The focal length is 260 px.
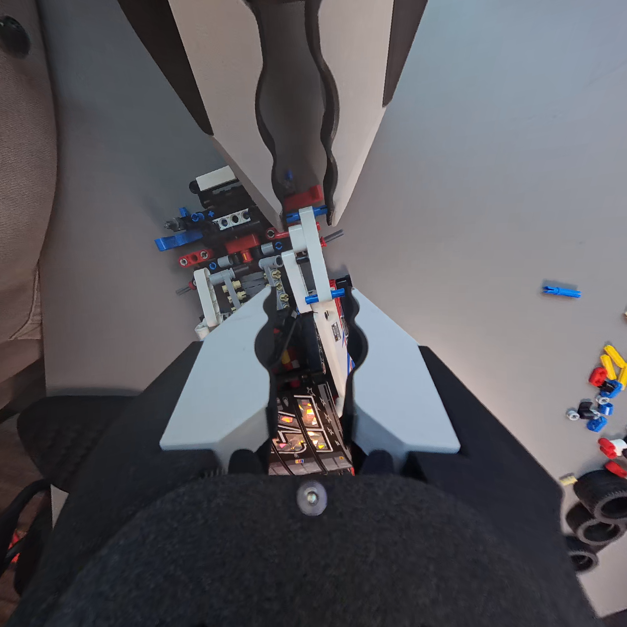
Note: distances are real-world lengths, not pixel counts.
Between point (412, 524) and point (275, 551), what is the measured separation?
0.024 m

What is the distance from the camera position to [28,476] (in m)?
1.416

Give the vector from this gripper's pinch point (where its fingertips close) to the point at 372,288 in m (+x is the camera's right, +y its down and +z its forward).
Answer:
(0.046, -0.005, 0.051)

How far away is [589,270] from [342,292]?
0.182 meters

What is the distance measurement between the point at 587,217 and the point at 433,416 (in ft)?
0.671

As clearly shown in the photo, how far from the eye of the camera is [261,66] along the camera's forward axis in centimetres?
9.1

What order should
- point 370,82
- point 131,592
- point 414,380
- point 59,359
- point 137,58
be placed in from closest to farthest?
point 131,592 → point 414,380 → point 370,82 → point 137,58 → point 59,359

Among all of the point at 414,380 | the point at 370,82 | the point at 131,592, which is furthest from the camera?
the point at 370,82

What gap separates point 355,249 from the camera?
0.195 metres

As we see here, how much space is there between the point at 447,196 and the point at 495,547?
0.615 feet

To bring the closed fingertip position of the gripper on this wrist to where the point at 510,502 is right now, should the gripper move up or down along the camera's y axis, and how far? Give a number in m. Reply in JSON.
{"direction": "down", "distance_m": 0.052}

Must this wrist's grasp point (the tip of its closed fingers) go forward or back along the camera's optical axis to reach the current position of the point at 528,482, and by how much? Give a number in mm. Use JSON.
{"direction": "back", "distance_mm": 97}

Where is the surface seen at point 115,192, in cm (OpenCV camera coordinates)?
(-14.6, -8.9, 19.4)

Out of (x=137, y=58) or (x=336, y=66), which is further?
(x=137, y=58)

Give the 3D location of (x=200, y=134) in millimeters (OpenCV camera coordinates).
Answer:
(-75, -120, 176)

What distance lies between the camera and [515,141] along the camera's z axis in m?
0.163

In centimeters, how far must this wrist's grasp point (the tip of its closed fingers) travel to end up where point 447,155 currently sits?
12.4

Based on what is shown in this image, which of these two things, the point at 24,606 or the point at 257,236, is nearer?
the point at 24,606

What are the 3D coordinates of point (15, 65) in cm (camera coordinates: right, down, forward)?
(-17.3, -14.4, 15.3)

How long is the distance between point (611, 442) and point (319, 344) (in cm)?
28.1

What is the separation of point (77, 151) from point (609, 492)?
50.6 centimetres

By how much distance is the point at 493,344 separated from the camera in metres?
0.212

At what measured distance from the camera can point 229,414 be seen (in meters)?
0.069

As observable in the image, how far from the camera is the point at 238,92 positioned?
3.76 inches

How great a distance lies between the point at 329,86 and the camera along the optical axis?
4.01 inches

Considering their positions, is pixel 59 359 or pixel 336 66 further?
pixel 59 359

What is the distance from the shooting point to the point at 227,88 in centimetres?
9.4
